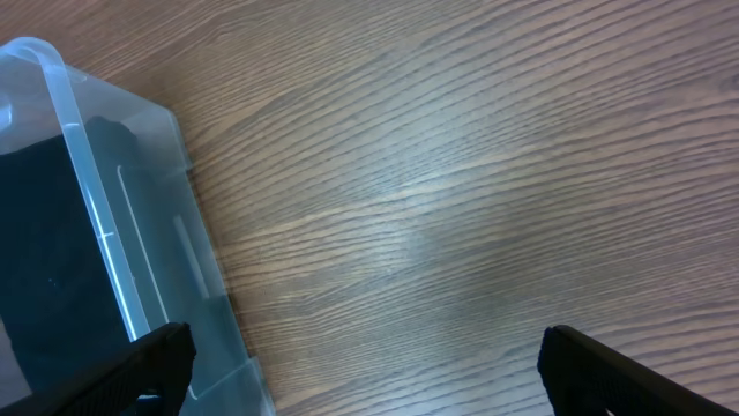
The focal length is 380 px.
sensor-to-surface at (710, 298) distance (centimetres): 29.2
camera depth of the surface at (143, 255) (centimetres): 28.0
the surface at (219, 216) camera distance (centimetres): 38.6
the surface at (520, 297) distance from viewpoint (centimetres): 32.4
depth of the surface at (57, 251) (centimetres): 37.3
the surface at (351, 37) z-depth (centimetres): 34.8
the surface at (398, 280) depth value (centimetres): 34.7
